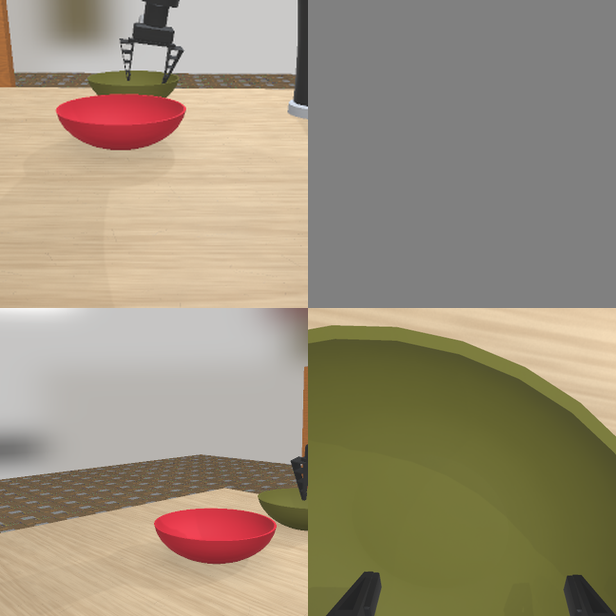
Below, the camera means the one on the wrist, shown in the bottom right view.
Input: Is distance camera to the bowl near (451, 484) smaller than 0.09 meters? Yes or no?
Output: no
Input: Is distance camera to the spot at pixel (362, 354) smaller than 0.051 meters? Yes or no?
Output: no
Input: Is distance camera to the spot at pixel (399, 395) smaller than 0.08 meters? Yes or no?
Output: no
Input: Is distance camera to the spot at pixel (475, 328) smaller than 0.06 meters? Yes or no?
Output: no
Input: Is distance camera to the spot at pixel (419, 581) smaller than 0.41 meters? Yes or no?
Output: yes
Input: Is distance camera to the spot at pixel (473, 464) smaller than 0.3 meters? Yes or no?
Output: yes
